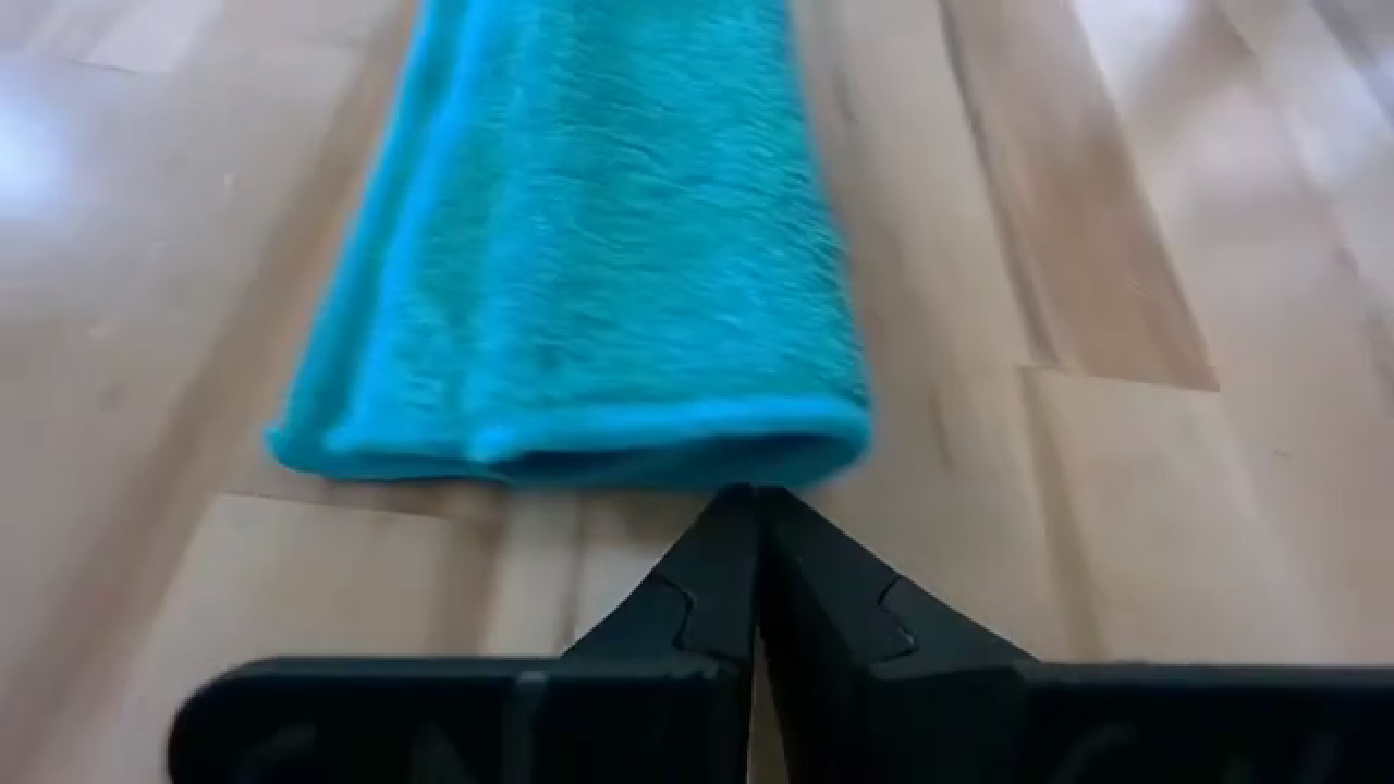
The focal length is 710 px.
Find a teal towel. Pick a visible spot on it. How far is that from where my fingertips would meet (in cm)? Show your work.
Where the fingertips would meet: pixel (768, 523), depth ~ 11.0 cm
Teal towel: pixel (582, 329), depth ~ 10.2 cm
Ahead = object depth - fingertip depth = 10.2 - 11.0 = -0.8 cm
Right of the fingertips ~ -2.7 cm
Down from the fingertips ~ -2.9 cm
Straight-line distance = sqrt(ahead**2 + right**2 + down**2) = sqrt((-0.8)**2 + (-2.7)**2 + (-2.9)**2) = 4.0 cm
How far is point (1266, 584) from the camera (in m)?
0.120
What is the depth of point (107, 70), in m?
0.148
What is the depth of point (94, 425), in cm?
10.8
